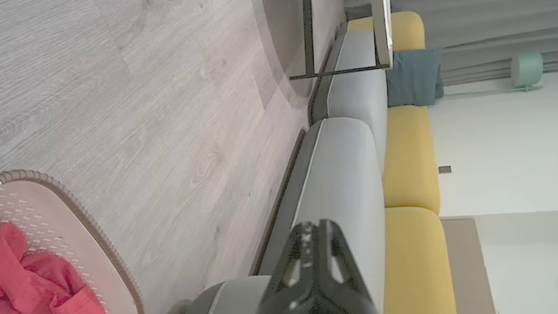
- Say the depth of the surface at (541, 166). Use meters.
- 2.68 metres
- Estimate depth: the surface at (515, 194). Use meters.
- 2.50 metres
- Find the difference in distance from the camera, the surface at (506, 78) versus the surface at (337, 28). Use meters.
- 0.87 metres
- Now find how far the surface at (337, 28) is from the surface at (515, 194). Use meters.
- 1.77 metres
